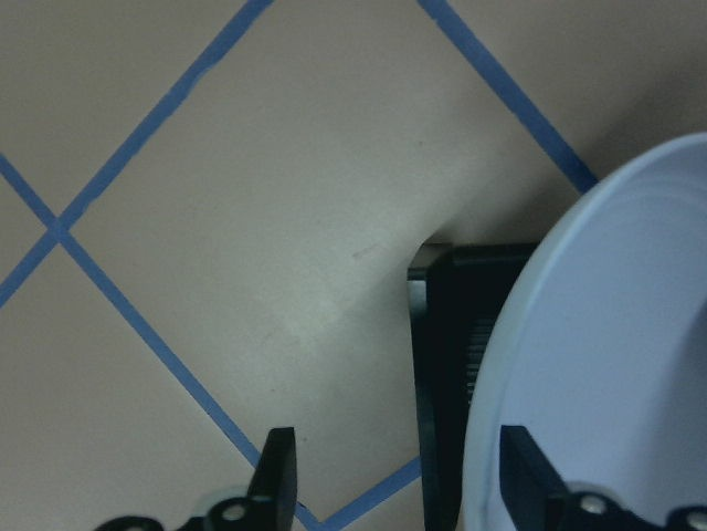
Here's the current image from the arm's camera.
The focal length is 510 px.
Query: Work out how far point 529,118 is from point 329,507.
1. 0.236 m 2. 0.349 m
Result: 1
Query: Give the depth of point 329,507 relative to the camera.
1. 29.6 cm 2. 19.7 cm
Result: 1
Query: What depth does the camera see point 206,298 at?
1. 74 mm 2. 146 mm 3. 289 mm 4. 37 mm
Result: 3
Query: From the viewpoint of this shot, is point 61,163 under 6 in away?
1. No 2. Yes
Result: 1
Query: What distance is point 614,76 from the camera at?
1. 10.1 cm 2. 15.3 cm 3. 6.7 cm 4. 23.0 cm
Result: 4
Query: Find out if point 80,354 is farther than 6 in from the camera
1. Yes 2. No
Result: 1
